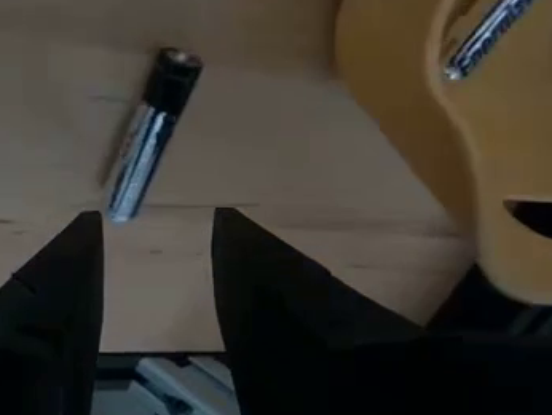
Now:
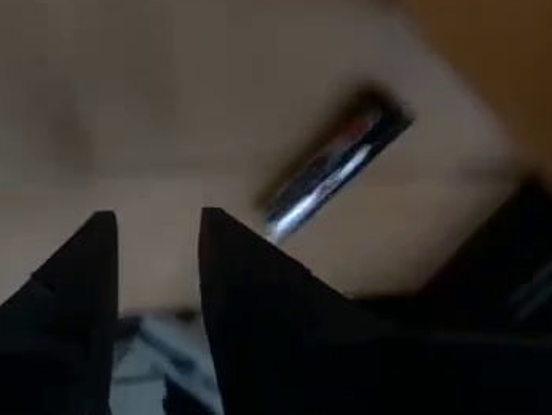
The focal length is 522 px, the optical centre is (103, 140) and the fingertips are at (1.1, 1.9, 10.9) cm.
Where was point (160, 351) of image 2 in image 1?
[153, 393]
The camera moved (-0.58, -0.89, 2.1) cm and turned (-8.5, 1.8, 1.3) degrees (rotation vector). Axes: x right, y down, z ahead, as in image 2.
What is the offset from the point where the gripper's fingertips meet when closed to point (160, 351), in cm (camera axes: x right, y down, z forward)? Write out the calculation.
In image 1: (153, 393)
Lens distortion: small
With the camera's turn undone = (153, 393) rotated by (8.5, -1.8, -1.3) degrees = (139, 302)
Shift in y = 302 - 351 = -49 px
Pixels from centre = 302 - 140 = 162 px
Depth = (focal length · move down - pixels from centre · move ahead) / shift = (522 · (-0.89) - 162 · 2.1) / (-49) = (-464.58 - 340.2) / (-49) = -804.78 / (-49) = 16.4 cm
Right of the camera = (x - centre x) · depth / focal length = (160 - 103) · 16.4 / 522 = 1.8 cm
Down from the camera = (y - centre y) · depth / focal length = (351 - 140) · 16.4 / 522 = 6.6 cm
Offset = (right, down, depth) - fingertips = (1.8, 6.6, 16.4) - (1.1, 1.9, 10.9) = (0.7, 4.7, 5.5) cm
Between the fingers? no
